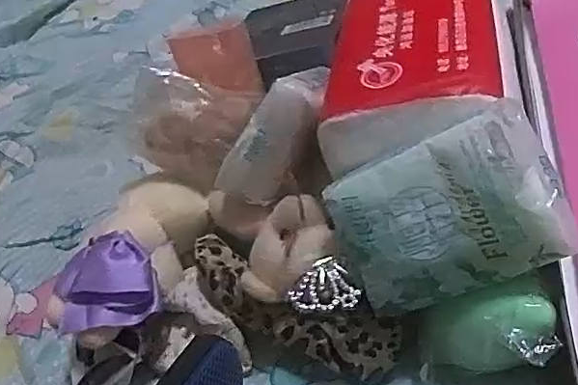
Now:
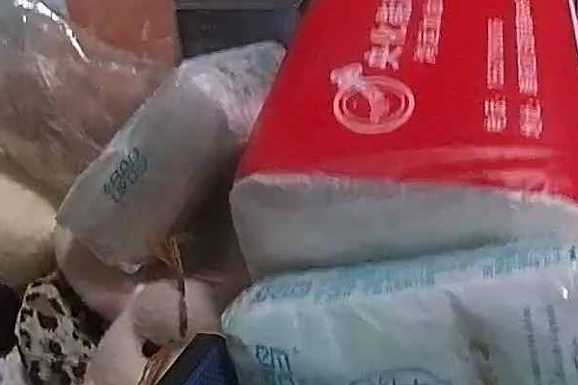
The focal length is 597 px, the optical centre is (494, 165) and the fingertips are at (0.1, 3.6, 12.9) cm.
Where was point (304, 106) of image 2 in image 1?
[346, 84]
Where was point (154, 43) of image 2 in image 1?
[248, 84]
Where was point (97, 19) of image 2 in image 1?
[207, 76]
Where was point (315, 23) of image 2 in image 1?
[344, 44]
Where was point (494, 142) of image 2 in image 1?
[443, 76]
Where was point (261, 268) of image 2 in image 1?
[337, 173]
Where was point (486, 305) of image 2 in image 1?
[442, 143]
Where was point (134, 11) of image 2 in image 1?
[229, 67]
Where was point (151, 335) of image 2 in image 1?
[284, 225]
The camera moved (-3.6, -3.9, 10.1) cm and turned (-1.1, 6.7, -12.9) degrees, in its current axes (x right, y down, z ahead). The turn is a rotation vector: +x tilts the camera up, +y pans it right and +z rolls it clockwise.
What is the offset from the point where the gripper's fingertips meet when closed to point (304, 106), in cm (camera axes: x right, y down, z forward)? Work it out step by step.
Same point in image 1: (346, 84)
Lens distortion: too large to triangulate
Estimated depth ≈ 11.5 cm
Right of the camera ≈ -3.8 cm
Down from the camera ≈ -1.2 cm
From the fingertips = (right, down, depth) - fingertips = (-3.8, -1.2, 11.5) - (0.1, 3.6, 12.9) = (-3.9, -4.8, -1.4) cm
Between the fingers? no
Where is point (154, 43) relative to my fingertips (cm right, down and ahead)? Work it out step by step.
Same point in image 1: (248, 84)
Lens distortion: large, but it has little effect on this depth
Without the rotation = (248, 84) rotated by (1.1, -6.7, 12.9) degrees = (189, 3)
Disparity in y = 3 - 43 = -40 px
Pixels from centre = 3 - 165 = -162 px
Depth = (focal length * move down - pixels from centre * move ahead) / disparity = (597 * (-3.9) - (-162) * 10.1) / (-40) = (-2328.3 - (-1636.2)) / (-40) = -692.1 / (-40) = 17.3 cm
Right of the camera ≈ -11.4 cm
Down from the camera ≈ -4.0 cm
From the fingertips = (right, down, depth) - fingertips = (-11.4, -4.0, 17.3) - (0.1, 3.6, 12.9) = (-11.5, -7.6, 4.4) cm
Between the fingers? no
